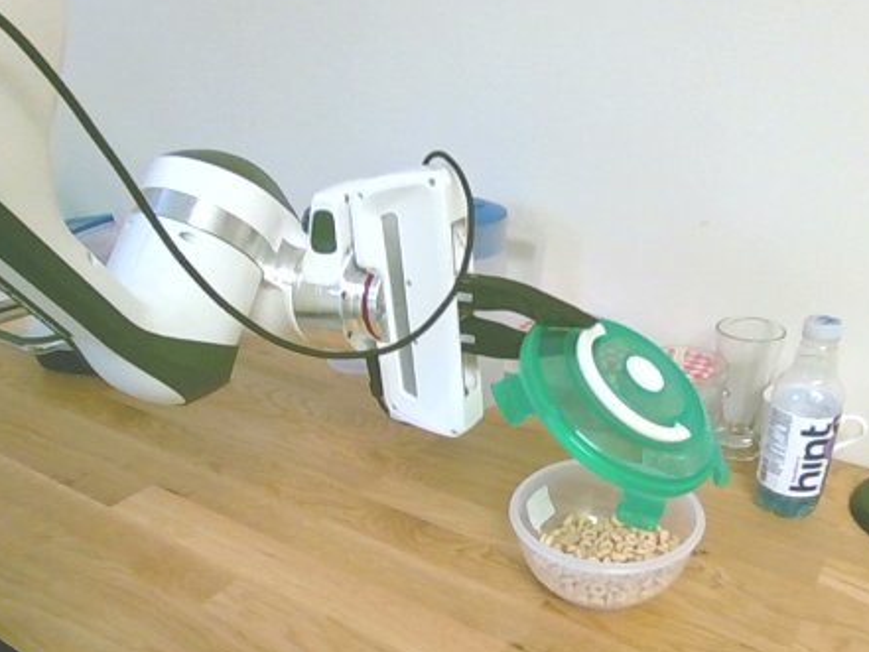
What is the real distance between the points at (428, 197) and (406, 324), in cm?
9.9
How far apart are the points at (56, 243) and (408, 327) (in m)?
0.238
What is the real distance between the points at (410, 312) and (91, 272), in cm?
21.1
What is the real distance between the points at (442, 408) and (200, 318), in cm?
18.5
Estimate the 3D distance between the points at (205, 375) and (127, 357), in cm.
5.3
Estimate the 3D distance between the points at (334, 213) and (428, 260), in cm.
7.3
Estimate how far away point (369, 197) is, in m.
0.524
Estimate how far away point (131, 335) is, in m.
0.465
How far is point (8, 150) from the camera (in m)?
0.348
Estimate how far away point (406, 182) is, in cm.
51.1
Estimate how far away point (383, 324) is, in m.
0.580
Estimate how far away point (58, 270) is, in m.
0.401
